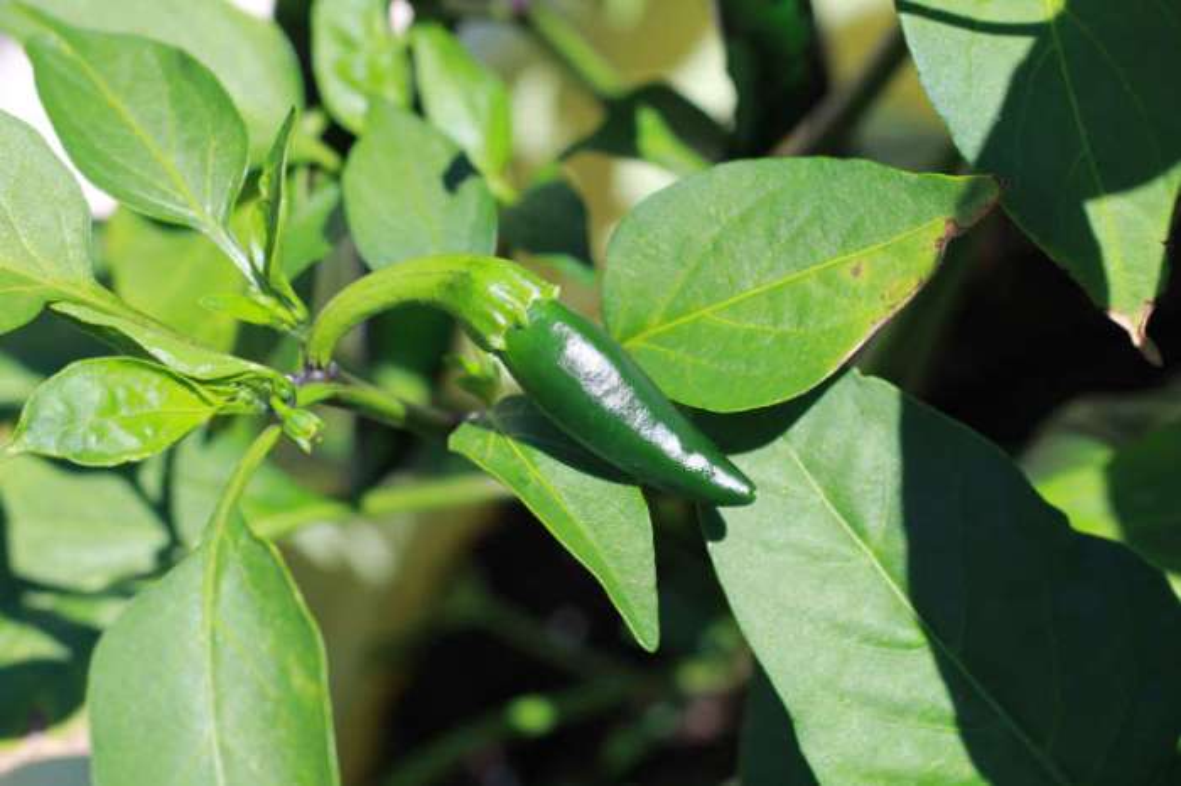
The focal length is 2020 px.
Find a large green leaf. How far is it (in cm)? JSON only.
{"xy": [773, 270], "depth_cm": 26.7}
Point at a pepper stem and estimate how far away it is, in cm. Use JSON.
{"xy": [441, 289], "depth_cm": 26.3}
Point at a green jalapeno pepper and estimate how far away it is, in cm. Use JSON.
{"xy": [550, 366], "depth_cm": 26.3}
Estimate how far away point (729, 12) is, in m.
0.369
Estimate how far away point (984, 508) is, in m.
0.286
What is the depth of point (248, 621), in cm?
27.5
